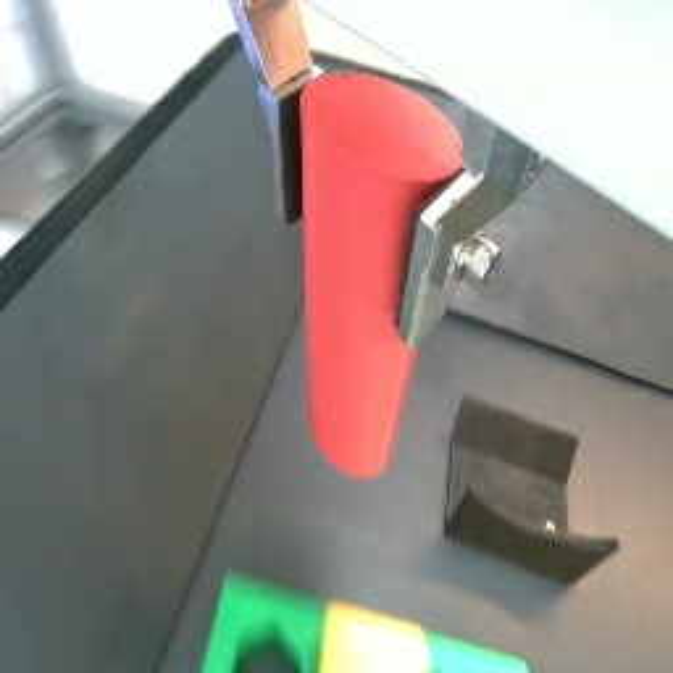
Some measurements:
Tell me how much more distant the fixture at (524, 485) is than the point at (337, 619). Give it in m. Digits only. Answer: 0.163
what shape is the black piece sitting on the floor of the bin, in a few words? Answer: an open u-shaped channel
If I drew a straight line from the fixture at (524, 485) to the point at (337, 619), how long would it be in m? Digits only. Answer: 0.255
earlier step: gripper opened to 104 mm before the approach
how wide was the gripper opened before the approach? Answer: it was opened to 104 mm.
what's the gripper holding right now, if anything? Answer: it's holding a smooth red cylinder-like piece between its two jaws.
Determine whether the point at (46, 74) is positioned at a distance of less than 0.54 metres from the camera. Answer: No.
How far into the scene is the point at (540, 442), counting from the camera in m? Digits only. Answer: 0.423
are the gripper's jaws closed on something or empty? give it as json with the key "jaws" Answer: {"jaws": "closed on something"}
